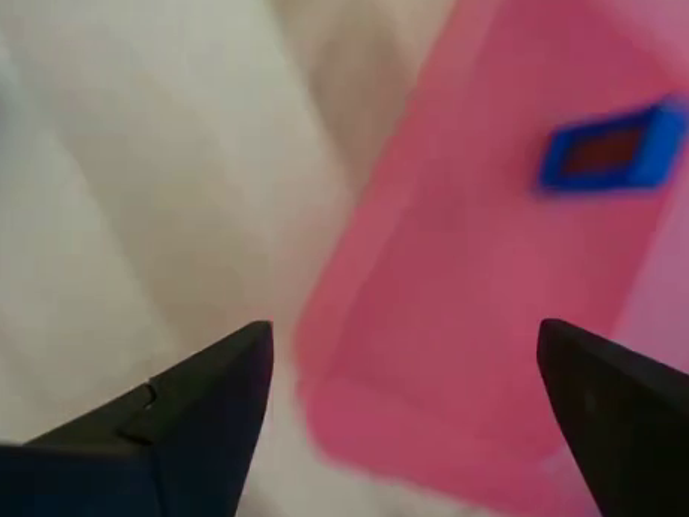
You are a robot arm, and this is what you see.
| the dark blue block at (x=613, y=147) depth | 20cm |
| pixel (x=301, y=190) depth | 21cm |
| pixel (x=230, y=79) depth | 19cm |
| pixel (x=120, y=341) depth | 19cm |
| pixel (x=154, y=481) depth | 6cm |
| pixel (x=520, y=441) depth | 25cm |
